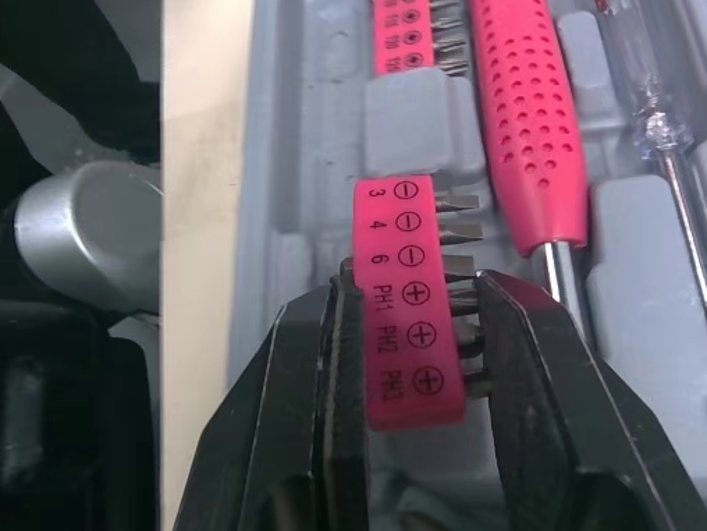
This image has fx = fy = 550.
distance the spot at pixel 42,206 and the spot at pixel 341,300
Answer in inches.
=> 11 inches
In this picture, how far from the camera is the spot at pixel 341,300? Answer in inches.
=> 4 inches
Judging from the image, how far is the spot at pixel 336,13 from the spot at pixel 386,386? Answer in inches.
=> 5 inches
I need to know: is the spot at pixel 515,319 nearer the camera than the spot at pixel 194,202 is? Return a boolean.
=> true
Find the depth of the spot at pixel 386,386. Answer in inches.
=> 4 inches
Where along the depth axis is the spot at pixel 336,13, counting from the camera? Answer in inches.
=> 7 inches
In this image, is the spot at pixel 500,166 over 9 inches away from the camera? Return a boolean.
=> false
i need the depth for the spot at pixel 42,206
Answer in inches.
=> 12 inches
